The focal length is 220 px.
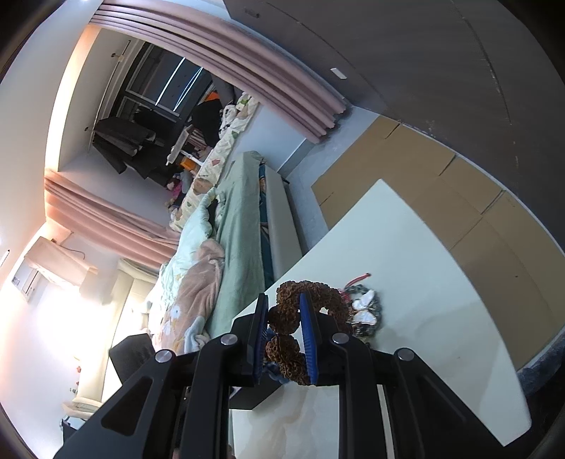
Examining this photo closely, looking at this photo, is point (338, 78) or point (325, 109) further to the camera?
point (325, 109)

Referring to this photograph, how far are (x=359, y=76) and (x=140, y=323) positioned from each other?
7.175 ft

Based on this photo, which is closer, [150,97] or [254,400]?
[254,400]

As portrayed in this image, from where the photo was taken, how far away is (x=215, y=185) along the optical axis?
5.960 feet

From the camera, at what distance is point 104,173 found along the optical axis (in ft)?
6.18

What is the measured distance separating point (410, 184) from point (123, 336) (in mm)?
2657

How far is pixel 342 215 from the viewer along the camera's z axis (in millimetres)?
1051

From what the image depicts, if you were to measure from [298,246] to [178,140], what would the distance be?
147.2cm

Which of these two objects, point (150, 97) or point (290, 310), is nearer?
point (290, 310)

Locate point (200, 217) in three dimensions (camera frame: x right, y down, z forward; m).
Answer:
(-0.404, -0.121, 1.013)

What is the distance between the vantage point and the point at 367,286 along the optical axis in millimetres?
246

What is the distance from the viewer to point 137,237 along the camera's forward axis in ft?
6.41

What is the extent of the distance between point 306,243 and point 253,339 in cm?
111.7

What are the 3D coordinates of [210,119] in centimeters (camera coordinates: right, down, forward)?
(-68.6, -117.1, 174.6)

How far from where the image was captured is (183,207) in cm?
195.2

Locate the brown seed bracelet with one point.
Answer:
(291,292)

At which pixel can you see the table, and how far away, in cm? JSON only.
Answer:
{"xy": [424, 265], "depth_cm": 19.0}

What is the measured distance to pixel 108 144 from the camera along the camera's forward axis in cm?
159.2

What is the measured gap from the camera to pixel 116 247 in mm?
1997
